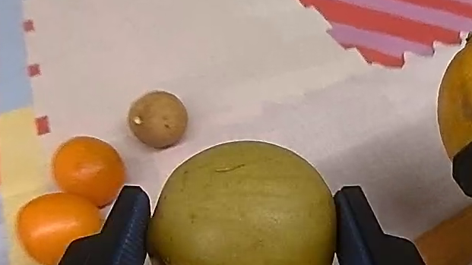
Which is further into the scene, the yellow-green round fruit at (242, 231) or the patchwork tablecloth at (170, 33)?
patchwork tablecloth
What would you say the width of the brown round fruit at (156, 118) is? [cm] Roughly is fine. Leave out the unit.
3
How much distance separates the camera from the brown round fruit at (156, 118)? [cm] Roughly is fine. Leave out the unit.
22
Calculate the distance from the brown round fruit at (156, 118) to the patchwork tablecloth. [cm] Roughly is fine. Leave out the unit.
10
